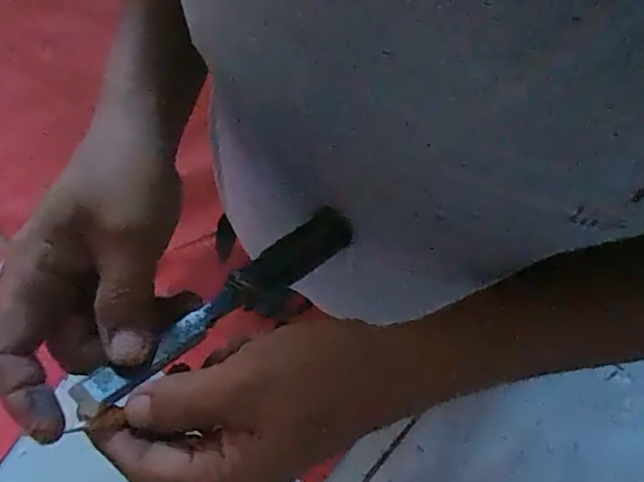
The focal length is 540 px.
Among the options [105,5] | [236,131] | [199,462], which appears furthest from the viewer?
[105,5]

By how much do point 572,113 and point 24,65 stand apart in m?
1.734

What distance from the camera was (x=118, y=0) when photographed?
6.103 ft

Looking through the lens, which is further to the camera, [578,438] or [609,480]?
[578,438]

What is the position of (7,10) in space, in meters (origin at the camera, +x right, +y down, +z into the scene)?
(-0.953, -0.699, 1.645)

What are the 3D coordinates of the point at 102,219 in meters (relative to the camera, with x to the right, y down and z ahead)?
(-0.102, -0.010, 0.252)

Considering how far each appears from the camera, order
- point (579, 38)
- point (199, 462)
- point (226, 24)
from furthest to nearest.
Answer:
1. point (226, 24)
2. point (199, 462)
3. point (579, 38)

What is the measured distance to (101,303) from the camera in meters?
0.252

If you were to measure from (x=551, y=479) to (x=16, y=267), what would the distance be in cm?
59.9

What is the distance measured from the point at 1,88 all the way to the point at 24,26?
233 mm

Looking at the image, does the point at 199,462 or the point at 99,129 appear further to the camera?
the point at 99,129

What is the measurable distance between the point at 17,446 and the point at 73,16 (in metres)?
1.273

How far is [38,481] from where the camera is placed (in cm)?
131.5

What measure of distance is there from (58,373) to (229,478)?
0.343 ft

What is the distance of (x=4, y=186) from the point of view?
1459 mm

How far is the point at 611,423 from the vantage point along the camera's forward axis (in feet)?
1.956

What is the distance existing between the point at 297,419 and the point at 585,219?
0.157 metres

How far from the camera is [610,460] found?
1.833 feet

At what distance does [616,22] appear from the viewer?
0.576ft

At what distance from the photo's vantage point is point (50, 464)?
1.319 meters

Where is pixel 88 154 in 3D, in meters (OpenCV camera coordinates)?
(-0.119, -0.044, 0.275)

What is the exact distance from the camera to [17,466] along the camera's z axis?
1.318m

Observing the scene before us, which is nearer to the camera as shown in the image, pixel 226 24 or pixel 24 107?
pixel 226 24
